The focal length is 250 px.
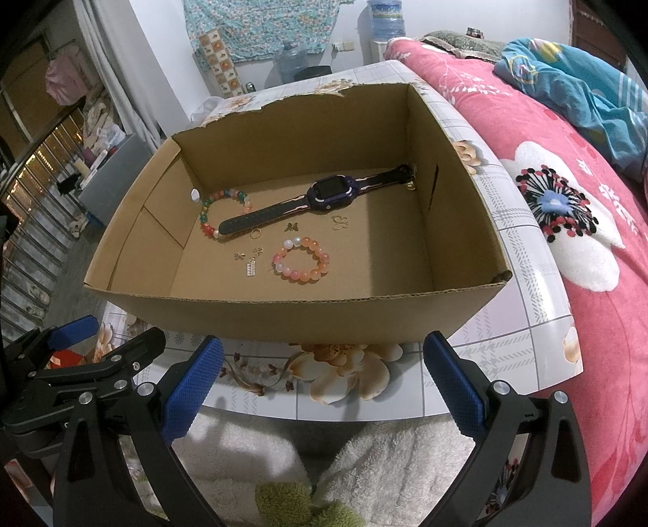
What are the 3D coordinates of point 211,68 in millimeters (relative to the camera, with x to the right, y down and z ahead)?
(-881, -1600, 1371)

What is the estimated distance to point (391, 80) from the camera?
17.01 inches

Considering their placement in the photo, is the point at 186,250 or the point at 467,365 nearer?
the point at 467,365

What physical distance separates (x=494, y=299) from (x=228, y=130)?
0.328 metres

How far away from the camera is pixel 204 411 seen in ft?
0.779

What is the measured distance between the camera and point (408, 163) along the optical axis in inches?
10.81

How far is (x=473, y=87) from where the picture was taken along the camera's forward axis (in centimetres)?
32.8

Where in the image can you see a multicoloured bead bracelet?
[205, 221]

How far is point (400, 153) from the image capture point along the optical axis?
10.48 inches

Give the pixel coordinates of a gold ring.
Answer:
[254,233]

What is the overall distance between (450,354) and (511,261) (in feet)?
0.534

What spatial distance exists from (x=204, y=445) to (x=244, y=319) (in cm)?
21.7

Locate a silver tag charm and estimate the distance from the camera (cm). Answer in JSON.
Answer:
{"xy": [250, 268], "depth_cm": 25.3}

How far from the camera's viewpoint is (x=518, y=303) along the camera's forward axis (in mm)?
162

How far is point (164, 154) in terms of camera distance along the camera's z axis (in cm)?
24.2

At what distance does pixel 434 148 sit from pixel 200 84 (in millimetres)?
2235

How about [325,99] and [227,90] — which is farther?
[227,90]

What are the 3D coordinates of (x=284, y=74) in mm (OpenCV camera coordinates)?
(-293, -1556, 1553)

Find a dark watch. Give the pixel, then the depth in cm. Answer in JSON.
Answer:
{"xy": [329, 191], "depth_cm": 26.4}

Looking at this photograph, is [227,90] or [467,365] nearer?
[467,365]

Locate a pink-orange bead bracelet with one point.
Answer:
(320, 264)

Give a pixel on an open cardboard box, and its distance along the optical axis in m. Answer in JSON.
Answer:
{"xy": [284, 316], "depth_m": 0.128}

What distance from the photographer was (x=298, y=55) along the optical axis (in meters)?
1.413
